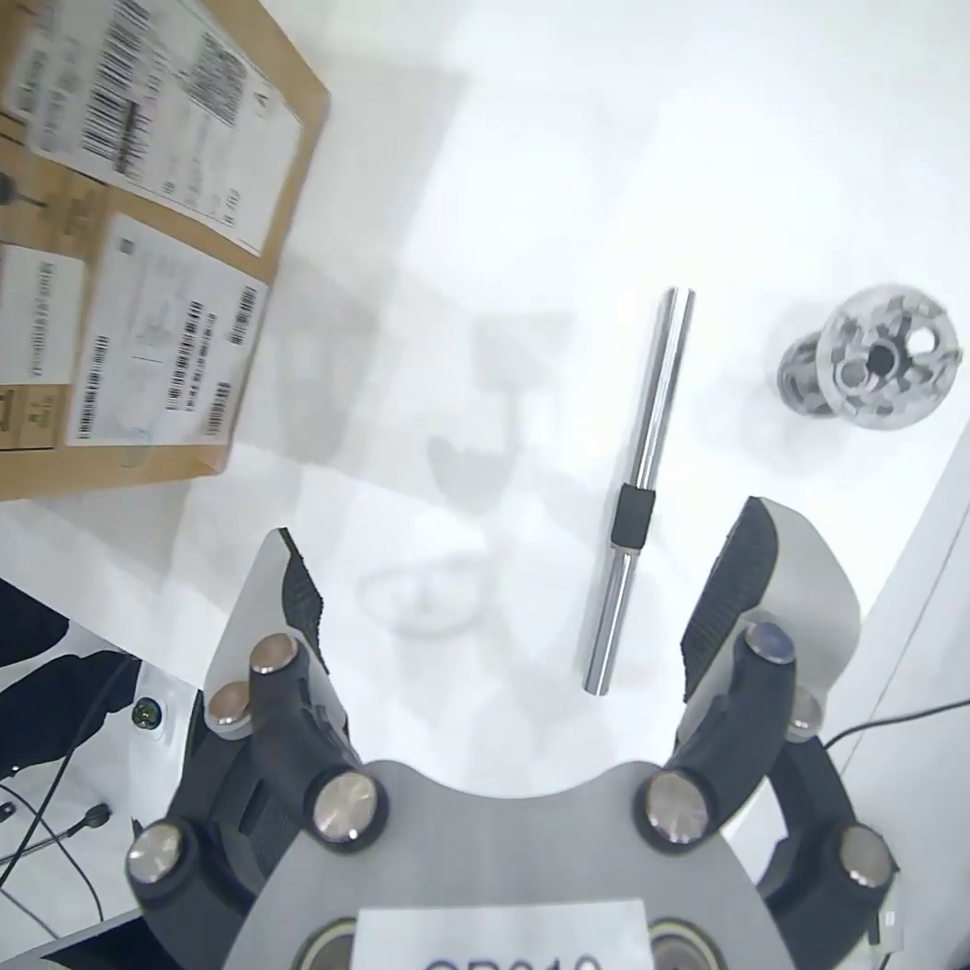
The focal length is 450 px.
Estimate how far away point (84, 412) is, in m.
0.183
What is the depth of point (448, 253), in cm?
25.3
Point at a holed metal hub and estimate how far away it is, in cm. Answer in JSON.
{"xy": [867, 371], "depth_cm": 18.5}
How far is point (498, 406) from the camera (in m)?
0.259
